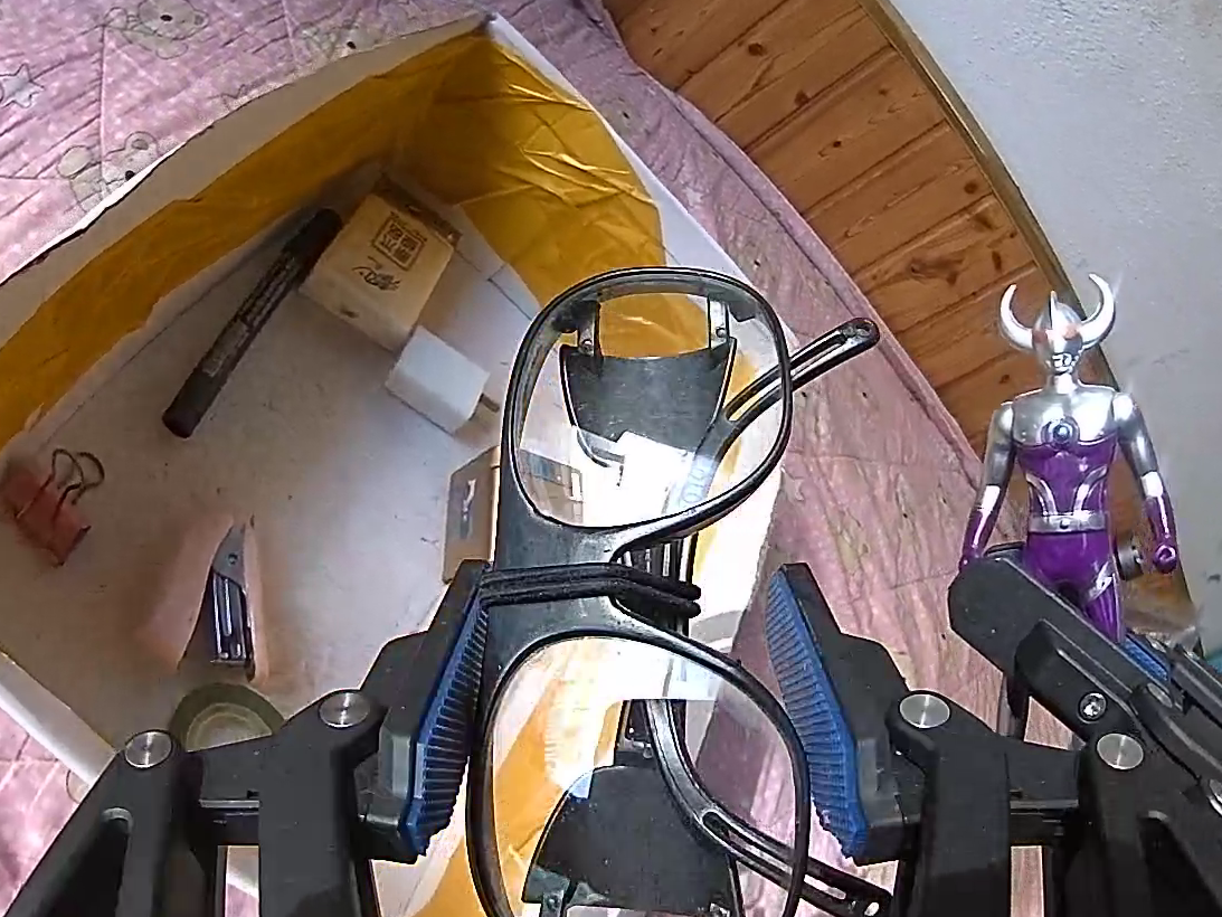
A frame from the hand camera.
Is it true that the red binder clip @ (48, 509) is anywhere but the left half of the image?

No

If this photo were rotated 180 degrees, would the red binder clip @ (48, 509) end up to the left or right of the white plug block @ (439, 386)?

Right

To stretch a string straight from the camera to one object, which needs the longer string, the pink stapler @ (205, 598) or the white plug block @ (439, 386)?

The white plug block

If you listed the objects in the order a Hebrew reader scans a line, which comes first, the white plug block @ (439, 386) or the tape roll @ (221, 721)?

The white plug block

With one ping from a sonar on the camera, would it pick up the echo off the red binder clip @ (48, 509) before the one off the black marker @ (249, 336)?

Yes

